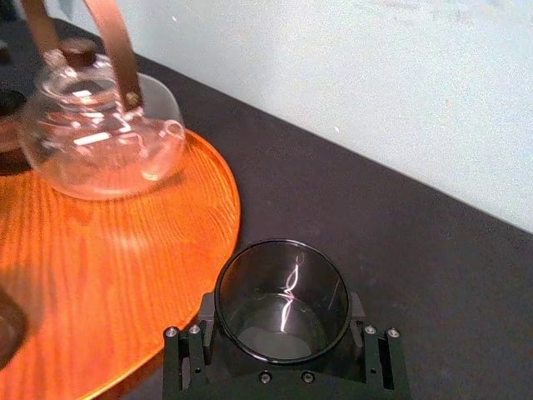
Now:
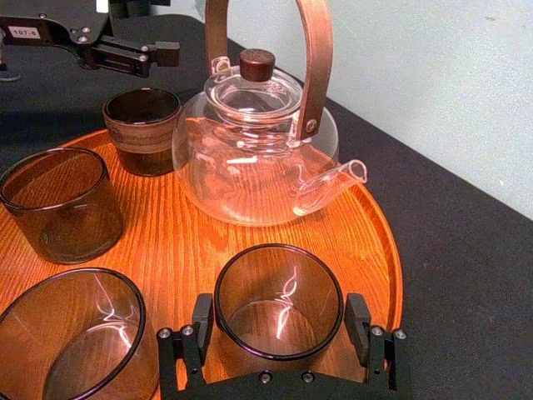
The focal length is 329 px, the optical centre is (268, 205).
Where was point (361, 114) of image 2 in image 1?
[226, 91]
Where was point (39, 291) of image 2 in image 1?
out of view
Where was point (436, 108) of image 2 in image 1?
[277, 75]
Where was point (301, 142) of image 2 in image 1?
[132, 115]
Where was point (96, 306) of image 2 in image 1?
out of view
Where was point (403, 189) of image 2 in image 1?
[256, 147]
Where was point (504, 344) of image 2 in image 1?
[324, 248]
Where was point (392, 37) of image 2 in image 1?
[230, 18]
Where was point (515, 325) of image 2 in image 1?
[334, 233]
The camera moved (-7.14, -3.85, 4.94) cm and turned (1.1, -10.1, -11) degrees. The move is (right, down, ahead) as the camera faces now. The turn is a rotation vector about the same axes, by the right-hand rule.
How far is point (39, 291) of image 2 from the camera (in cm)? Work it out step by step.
Match in image 1: out of view, so can't triangulate
Estimated depth ~ 15.9 cm
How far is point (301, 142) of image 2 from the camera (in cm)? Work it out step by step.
Match in image 1: (132, 115)
Lens distortion: small
With the camera's turn undone = (132, 115) rotated by (-1.1, 10.1, 11) degrees = (214, 108)
Shift in x = 214 - 301 = -87 px
Pixels from centre = 214 - 268 = -54 px
Depth = (focal length * move right - pixels from centre * move ahead) / shift = (329 * (-7.14) - (-54) * 4.94) / (-87) = (-2349.06 - (-266.76)) / (-87) = -2082.3 / (-87) = 23.9 cm
